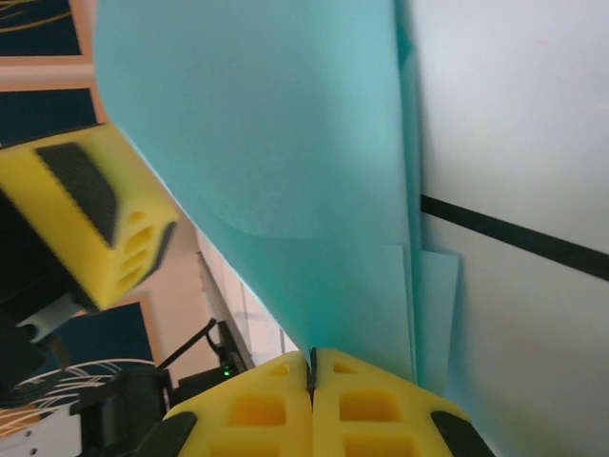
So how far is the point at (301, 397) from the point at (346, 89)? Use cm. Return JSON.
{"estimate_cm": 6.4}
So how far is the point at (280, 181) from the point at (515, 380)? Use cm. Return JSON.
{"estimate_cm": 6.3}
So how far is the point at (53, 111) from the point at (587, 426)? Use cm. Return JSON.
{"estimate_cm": 63.9}
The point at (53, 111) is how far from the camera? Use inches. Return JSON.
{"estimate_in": 20.5}
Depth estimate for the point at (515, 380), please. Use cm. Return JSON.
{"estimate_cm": 7.2}
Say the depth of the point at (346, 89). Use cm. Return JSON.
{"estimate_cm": 8.3}
